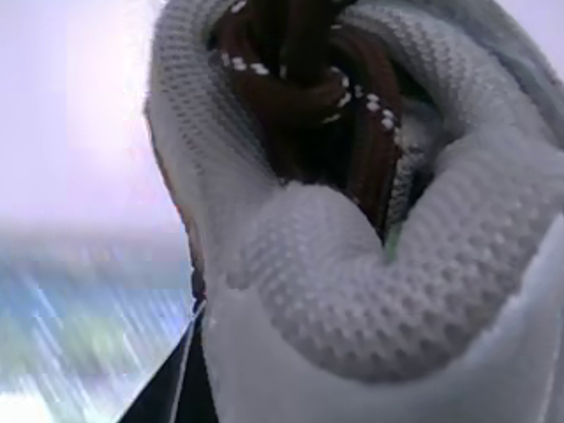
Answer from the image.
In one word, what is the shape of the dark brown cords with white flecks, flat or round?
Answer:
Round
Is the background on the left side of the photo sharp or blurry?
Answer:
The background on the left is blurry.
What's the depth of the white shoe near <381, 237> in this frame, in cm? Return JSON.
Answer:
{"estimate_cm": 7}
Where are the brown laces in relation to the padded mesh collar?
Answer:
The brown laces are inside the opening surrounded by the padded mesh collar.
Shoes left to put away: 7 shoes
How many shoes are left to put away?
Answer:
7 shoes
